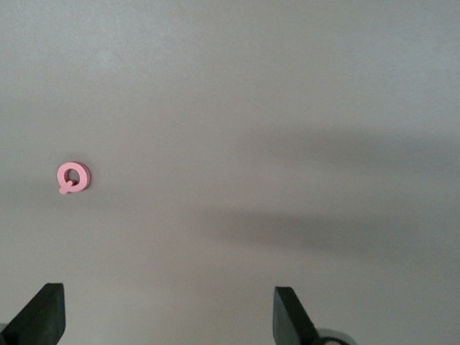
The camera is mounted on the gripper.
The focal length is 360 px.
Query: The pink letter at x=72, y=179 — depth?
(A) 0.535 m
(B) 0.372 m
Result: (B) 0.372 m
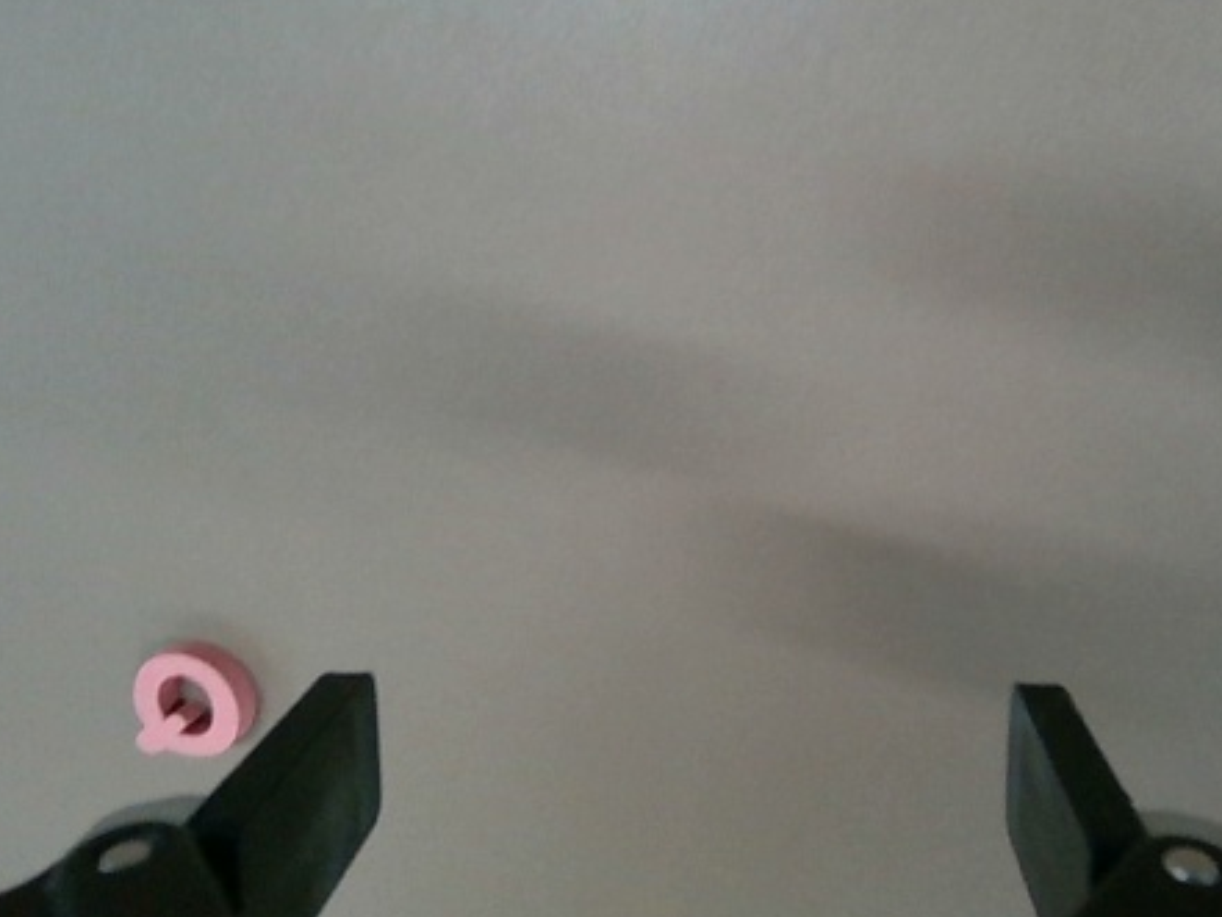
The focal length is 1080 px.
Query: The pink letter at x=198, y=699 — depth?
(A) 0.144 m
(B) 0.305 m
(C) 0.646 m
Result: (B) 0.305 m
